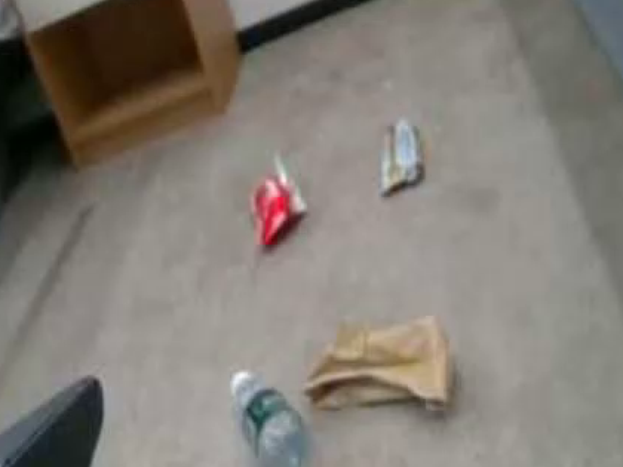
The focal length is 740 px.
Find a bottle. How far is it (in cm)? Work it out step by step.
Location: (275, 432)
Opposite edges: (245, 436), (298, 415)
Span in the image = sqrt((298 - 245)^2 + (436 - 415)^2) = 57 px
Actual span: about 6.3 cm
Distance from the camera = focal length * actual span / span in the image = 740 * 6.3 / 57 = 81.8 cm
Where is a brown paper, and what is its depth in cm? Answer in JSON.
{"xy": [389, 365], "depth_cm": 84.9}
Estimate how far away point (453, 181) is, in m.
1.176
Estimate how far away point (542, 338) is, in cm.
85.8
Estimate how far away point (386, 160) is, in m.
1.290
